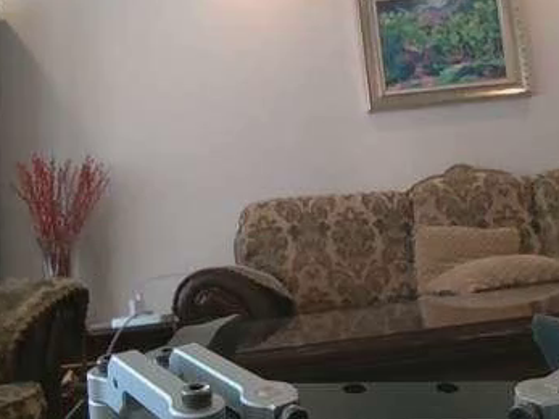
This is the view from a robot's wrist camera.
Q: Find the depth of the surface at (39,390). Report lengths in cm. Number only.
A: 138.6
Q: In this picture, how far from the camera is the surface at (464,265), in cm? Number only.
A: 212.9
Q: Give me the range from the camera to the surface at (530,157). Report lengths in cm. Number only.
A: 291.9
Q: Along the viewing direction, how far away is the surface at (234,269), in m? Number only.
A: 2.128
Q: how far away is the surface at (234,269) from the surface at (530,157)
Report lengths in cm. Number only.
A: 162.3
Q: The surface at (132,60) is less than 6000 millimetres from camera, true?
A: yes
